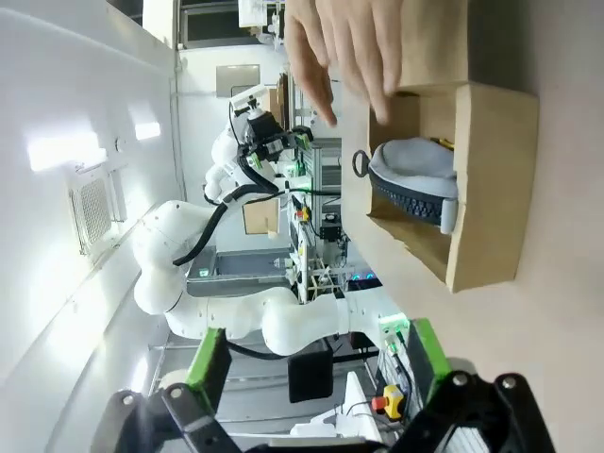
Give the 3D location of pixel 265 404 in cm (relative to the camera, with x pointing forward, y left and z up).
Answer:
(299.8, 36.2, -167.2)

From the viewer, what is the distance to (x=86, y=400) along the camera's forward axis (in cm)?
205.9

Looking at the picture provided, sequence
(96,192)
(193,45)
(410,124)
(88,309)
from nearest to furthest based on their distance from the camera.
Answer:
1. (410,124)
2. (88,309)
3. (96,192)
4. (193,45)

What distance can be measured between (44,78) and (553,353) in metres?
2.737

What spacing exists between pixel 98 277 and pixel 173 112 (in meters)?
3.554

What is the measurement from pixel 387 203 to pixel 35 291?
221.7 centimetres

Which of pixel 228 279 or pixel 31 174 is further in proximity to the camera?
pixel 228 279

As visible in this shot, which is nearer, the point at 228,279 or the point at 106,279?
the point at 106,279

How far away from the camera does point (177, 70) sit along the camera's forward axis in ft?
16.497

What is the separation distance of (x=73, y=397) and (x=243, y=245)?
421.1cm

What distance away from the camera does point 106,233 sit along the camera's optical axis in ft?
9.209

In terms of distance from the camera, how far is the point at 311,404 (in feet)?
9.782

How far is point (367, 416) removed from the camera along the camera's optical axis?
2.879 feet

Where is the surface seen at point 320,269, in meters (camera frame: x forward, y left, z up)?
(2.442, -0.127, -0.268)

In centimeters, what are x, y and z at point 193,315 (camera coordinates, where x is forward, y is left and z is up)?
(85.4, 29.0, -22.2)

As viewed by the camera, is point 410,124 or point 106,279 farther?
point 106,279

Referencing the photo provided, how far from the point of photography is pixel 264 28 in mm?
4311

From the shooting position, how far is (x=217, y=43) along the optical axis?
5.004 m

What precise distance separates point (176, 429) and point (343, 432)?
1.120m

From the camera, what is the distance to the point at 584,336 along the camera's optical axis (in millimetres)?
199

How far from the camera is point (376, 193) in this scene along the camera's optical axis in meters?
0.502

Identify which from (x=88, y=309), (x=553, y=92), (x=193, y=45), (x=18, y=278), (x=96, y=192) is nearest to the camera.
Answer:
(x=553, y=92)

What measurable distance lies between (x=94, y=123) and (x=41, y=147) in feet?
2.916
